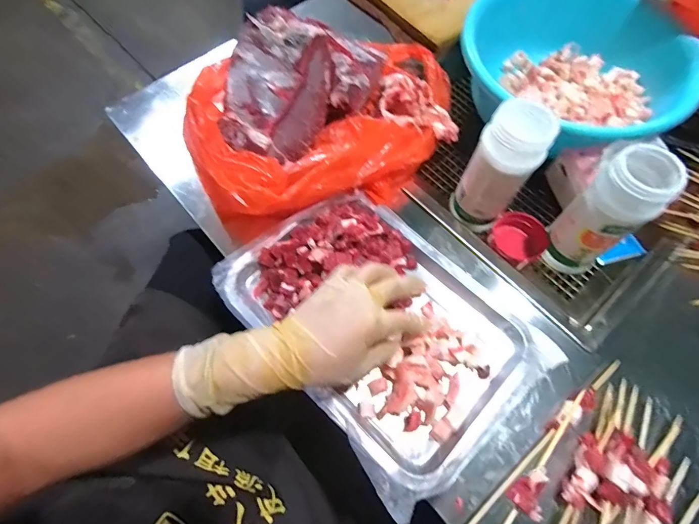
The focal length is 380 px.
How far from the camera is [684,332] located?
1.393 ft

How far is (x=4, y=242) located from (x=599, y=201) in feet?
6.741

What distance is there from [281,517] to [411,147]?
47.6cm

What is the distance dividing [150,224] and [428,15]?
0.959m

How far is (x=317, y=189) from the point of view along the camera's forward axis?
0.423m

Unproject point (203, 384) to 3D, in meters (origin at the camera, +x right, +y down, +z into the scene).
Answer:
(-0.108, 0.090, 0.276)

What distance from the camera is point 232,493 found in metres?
0.440

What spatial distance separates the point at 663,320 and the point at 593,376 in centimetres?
11.9

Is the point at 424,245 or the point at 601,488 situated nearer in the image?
the point at 601,488

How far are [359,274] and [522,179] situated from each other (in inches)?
8.11

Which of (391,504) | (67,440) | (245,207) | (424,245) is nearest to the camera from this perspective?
(67,440)

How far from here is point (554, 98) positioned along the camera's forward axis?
0.549 metres

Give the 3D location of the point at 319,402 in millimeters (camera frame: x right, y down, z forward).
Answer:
(-29, 135, 362)

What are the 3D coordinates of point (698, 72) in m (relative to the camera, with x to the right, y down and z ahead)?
(0.424, -0.231, 0.457)

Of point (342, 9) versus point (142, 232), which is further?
point (142, 232)

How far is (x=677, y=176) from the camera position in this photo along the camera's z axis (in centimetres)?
32.7

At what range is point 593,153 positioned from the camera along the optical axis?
0.444 m

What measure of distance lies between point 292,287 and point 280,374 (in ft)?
0.387

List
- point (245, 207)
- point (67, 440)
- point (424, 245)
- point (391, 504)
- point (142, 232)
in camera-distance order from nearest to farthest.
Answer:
point (67, 440) → point (391, 504) → point (245, 207) → point (424, 245) → point (142, 232)

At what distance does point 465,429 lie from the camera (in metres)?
0.359

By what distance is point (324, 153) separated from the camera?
427 mm

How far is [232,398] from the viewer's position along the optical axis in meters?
0.281
